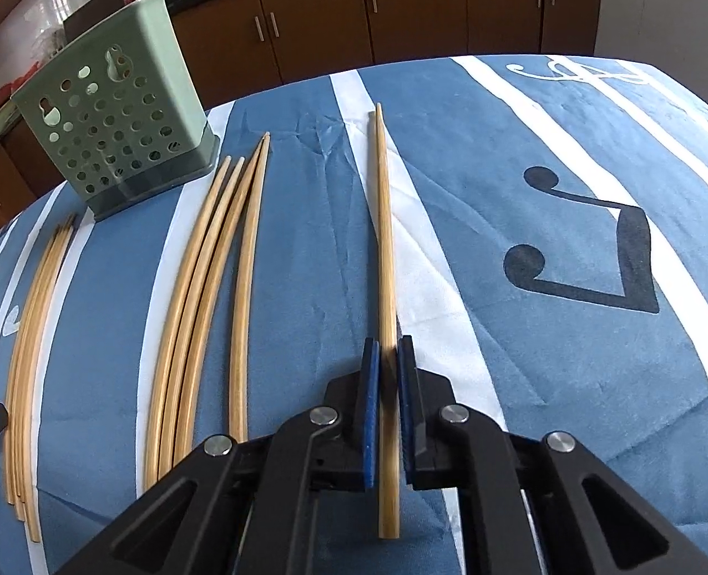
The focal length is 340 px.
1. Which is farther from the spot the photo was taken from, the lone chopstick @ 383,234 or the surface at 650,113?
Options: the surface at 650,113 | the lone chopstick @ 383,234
the surface at 650,113
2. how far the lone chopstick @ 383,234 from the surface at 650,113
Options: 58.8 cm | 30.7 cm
30.7 cm
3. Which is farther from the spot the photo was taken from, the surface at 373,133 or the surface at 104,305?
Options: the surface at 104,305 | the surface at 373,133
the surface at 373,133
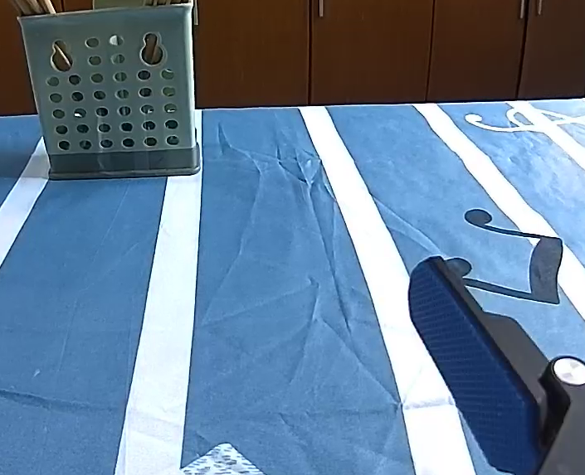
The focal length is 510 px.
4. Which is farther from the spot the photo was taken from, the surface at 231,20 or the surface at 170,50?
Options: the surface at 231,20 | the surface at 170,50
the surface at 231,20
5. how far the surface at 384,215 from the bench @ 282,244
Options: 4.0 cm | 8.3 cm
8.3 cm
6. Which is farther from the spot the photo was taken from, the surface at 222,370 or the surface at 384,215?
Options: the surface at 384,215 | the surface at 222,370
the surface at 384,215
